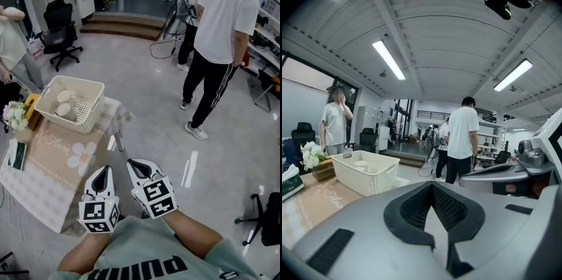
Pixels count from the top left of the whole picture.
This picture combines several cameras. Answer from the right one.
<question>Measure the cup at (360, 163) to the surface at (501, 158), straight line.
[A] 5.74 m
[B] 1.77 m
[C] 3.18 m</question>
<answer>[C]</answer>
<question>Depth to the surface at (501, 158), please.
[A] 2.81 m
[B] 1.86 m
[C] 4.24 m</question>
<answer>[B]</answer>
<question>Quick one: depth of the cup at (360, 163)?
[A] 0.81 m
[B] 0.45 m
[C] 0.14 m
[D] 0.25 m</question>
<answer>[B]</answer>
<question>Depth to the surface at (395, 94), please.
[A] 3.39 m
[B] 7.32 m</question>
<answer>[A]</answer>
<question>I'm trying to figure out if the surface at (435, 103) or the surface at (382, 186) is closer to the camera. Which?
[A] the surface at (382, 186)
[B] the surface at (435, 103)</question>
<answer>[A]</answer>
